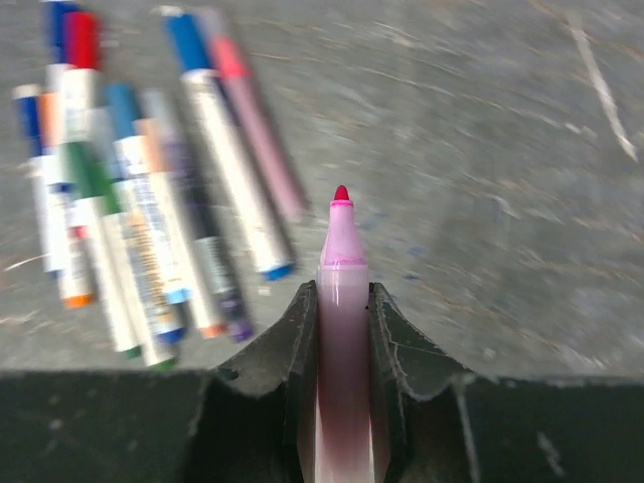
Question: Estimate the real-world distance between pixel <145, 231> and the pink pen @ <341, 247>.
[A] 15 centimeters
[B] 10 centimeters
[C] 23 centimeters
[D] 35 centimeters
Answer: [A]

Question: Estimate the real-world distance between pixel <627, 34> and pixel <180, 195>.
[A] 23 centimeters
[B] 32 centimeters
[C] 11 centimeters
[D] 16 centimeters
Answer: [A]

Question: Estimate the real-world distance between pixel <485, 129> and pixel <514, 336>.
[A] 4 centimeters
[B] 7 centimeters
[C] 10 centimeters
Answer: [C]

Question: Estimate the real-world distance between pixel <287, 93> and pixel <392, 226>.
[A] 9 centimeters
[B] 16 centimeters
[C] 5 centimeters
Answer: [A]

Question: what is distance of pixel <485, 129> to the camera
[A] 20 centimeters
[B] 64 centimeters
[C] 29 centimeters
[D] 44 centimeters
Answer: [A]

